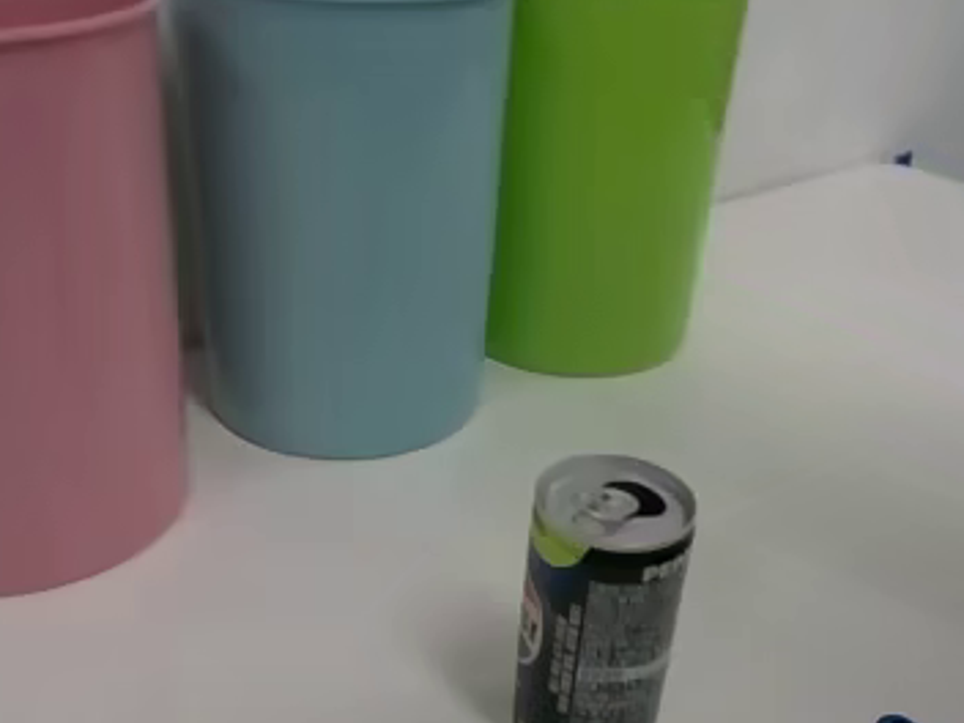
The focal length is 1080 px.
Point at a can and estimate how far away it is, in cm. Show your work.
Position in the image: (603, 606)
Edge pixels: (522, 606), (674, 625)
Span in the image = sqrt((674 - 522)**2 + (625 - 606)**2) = 153 px
Actual span ~ 5.0 cm
Distance = focal length * actual span / span in the image = 1080 * 5.0 / 153 = 35.3 cm
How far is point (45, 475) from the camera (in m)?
0.423
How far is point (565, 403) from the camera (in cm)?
60.6
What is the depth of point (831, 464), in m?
0.563
